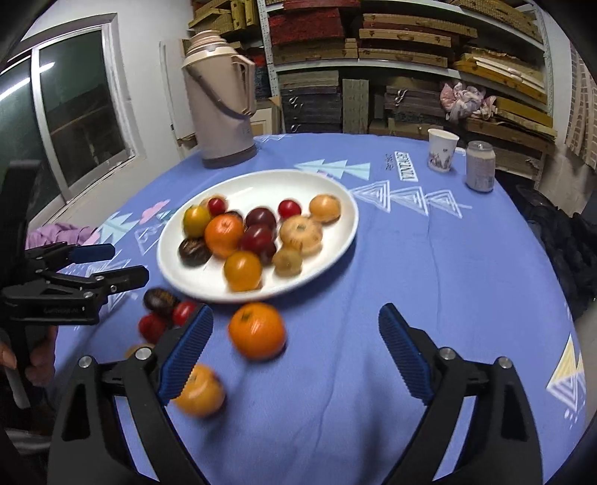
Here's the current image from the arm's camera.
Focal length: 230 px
The estimated depth of the paper cup at x=441, y=149 from the camera is 0.374 meters.
The camera is separated from the tall beige thermos at x=219, y=101 by 0.425 meters.
The distance from the camera to the can at x=481, y=166 is 0.299 meters.
From the look of it, the yellow-orange fruit at x=199, y=390 is 0.126 meters from the camera.
The segment joining the yellow-orange fruit at x=199, y=390 and the paper cup at x=441, y=149 has a length of 0.537 meters.
